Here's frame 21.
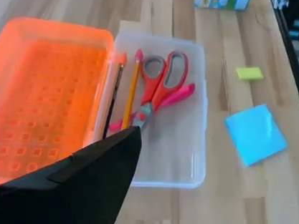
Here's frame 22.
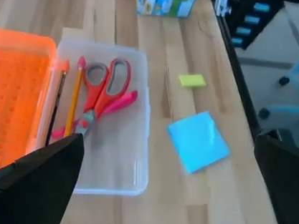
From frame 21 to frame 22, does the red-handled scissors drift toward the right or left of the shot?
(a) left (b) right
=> a
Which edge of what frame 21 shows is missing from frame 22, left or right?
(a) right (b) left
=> b
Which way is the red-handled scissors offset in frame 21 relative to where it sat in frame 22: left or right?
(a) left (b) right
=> b
